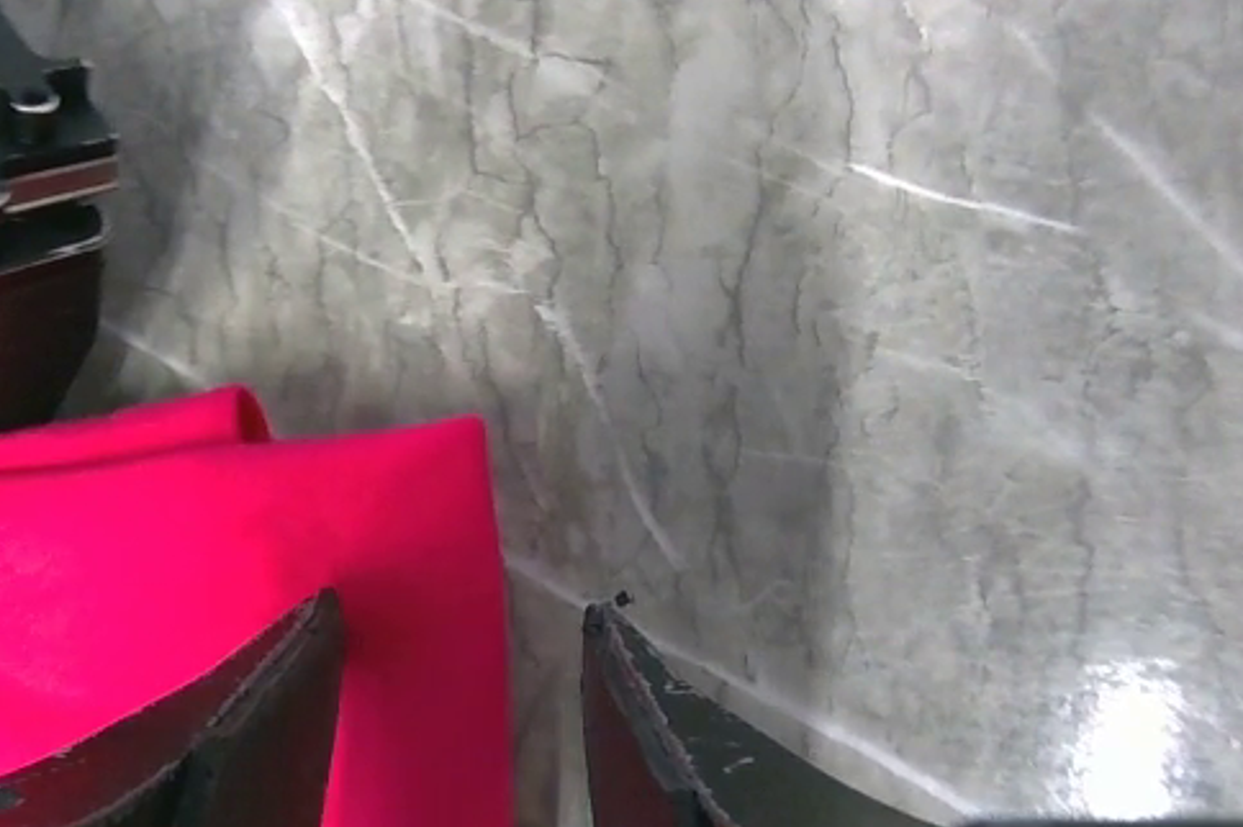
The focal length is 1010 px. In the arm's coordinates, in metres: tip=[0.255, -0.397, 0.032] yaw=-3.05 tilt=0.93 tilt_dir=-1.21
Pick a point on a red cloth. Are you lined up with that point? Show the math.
Red cloth: at (21, 589)
Spot straight below the gripper: (480, 621)
Gap right in the image ≈ -0.080 m
Gap up in the image ≈ 0.003 m
Image right, in the arm's axes = (cos(yaw), sin(yaw)) = (cos(-3.05), sin(-3.05)) = (-0.996, -0.091)
Image up, in the arm's axes = (-sin(yaw), cos(yaw)) = (0.091, -0.996)
Move = gap right × image right + gap up × image up = -0.080 × (-0.996, -0.091) + 0.003 × (0.091, -0.996) = (0.080, 0.004) m
New position = tip + move = (0.255, -0.397) + (0.080, 0.004) = (0.335, -0.393) m
Length of the move = √(0.080² + 0.004²) = 0.080 m
Lined up (within 0.02 m)? 0.080 ≥ 0.02, so no
